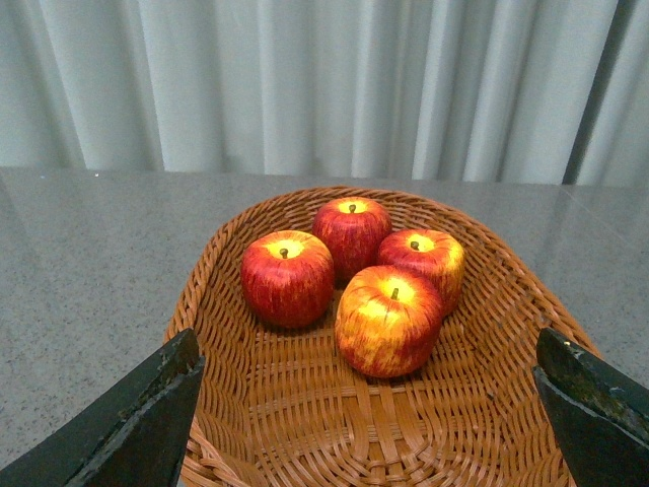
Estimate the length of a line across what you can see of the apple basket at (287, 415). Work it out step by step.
Actual span ≈ 23.8 cm
Edge pixels: (165, 336), (587, 336)
Span in the image = 587 - 165 = 422 px
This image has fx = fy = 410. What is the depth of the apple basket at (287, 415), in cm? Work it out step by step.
Depth = focal length × actual span / span in the image = 410 × 23.8 / 422 = 23.1 cm
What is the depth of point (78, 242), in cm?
45.0
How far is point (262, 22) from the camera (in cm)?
54.1
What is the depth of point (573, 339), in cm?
22.8
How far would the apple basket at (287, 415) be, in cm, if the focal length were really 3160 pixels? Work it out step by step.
Depth = focal length × actual span / span in the image = 3160 × 23.8 / 422 = 178.2 cm
